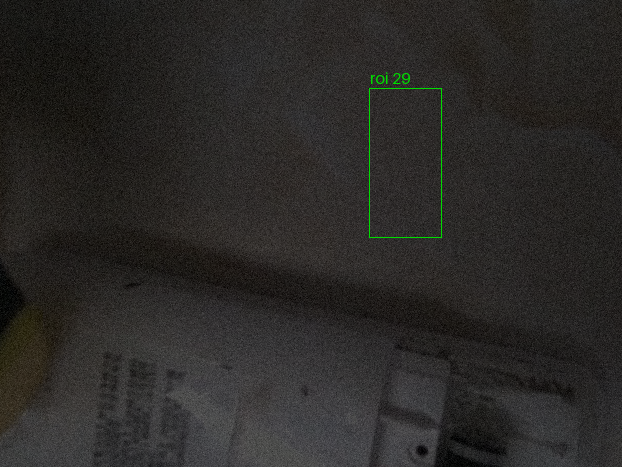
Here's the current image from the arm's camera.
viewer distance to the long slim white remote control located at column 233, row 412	14.7 centimetres
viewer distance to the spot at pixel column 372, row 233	15.5 centimetres
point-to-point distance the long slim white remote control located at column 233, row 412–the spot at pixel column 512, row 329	5.3 centimetres
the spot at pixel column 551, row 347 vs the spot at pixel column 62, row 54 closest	the spot at pixel column 551, row 347
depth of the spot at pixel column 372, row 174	15.5 centimetres
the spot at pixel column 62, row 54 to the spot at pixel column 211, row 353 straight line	7.8 centimetres
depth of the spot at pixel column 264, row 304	15.6 centimetres
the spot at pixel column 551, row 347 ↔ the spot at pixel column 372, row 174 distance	4.6 centimetres
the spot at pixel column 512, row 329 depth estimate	14.6 centimetres
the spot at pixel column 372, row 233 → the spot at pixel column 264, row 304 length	2.5 centimetres
